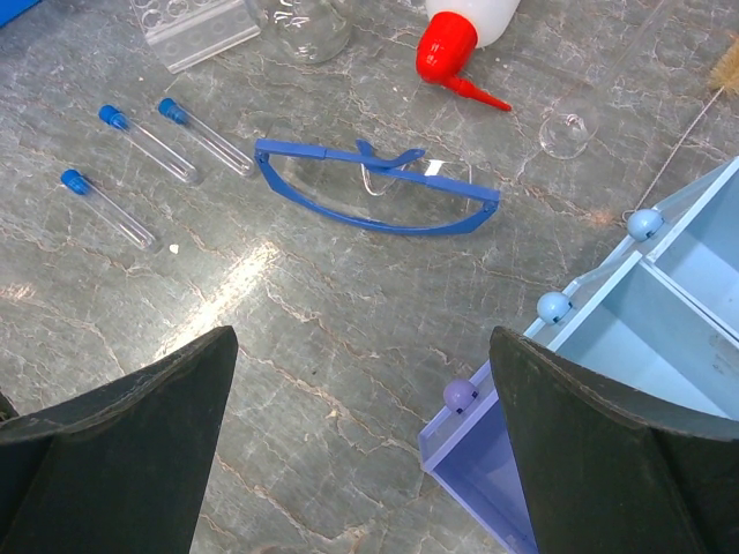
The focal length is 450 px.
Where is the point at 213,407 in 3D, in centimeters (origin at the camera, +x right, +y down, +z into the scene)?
(-4.4, 3.7, 12.9)

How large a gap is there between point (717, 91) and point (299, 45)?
300mm

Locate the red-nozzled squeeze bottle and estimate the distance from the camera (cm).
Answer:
[456, 39], 28.4 cm

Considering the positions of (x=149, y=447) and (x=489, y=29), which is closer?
(x=149, y=447)

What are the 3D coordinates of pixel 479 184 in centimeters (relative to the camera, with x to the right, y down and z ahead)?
(7.7, -6.5, 31.0)

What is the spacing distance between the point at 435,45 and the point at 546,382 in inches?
9.82

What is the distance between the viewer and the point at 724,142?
307 mm

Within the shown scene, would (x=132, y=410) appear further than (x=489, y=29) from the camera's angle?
No

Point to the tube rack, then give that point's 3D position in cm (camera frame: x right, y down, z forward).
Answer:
(196,17), at (-11.6, -17.7, 30.5)

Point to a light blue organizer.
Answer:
(681, 287)

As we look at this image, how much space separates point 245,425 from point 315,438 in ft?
0.153

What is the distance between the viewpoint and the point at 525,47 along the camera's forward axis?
1.069ft

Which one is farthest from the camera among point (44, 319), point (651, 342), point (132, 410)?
point (44, 319)

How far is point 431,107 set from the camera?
32.2cm

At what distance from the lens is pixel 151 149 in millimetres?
326

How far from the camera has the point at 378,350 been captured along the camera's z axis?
0.295 m

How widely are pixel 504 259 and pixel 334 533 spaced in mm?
206

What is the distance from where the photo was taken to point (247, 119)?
32.7 centimetres

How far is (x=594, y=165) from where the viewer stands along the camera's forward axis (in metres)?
0.309

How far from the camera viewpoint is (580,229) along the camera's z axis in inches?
11.88
